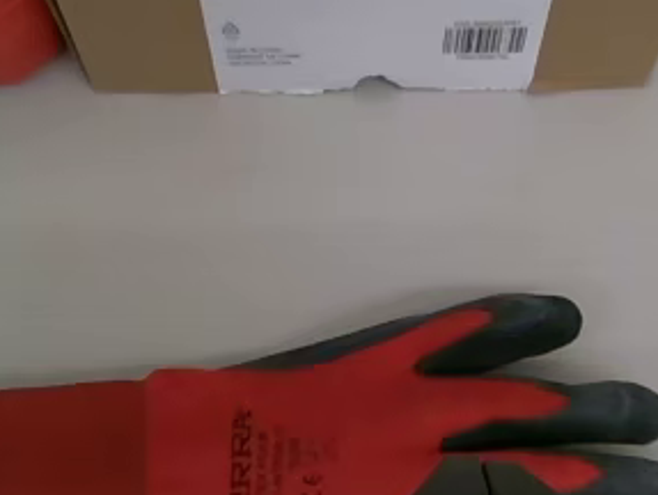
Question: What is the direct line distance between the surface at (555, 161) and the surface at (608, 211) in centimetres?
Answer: 2.9 centimetres

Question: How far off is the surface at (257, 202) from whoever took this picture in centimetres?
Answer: 33.8 centimetres

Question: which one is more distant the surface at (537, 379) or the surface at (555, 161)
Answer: the surface at (555, 161)

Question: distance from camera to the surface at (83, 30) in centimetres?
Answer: 33.0 centimetres

